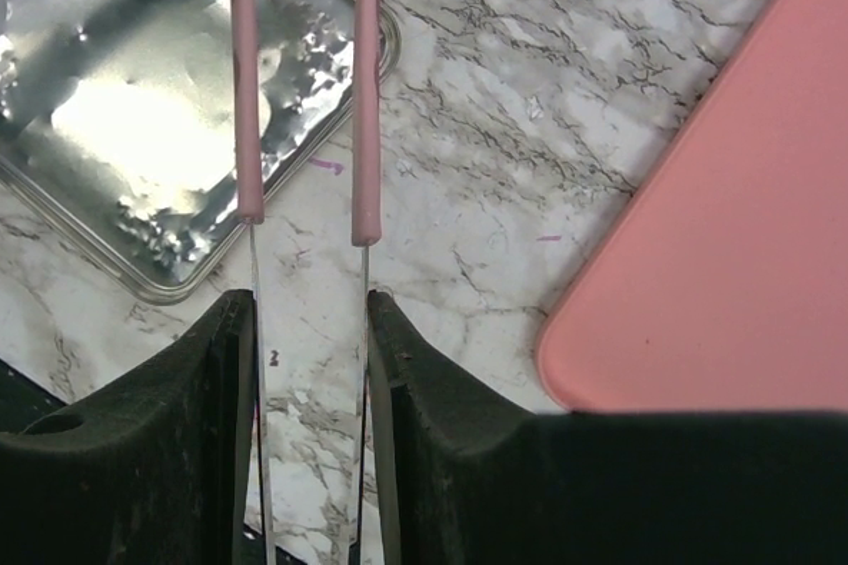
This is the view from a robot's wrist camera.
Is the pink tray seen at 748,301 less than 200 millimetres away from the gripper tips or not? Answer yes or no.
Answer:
No.
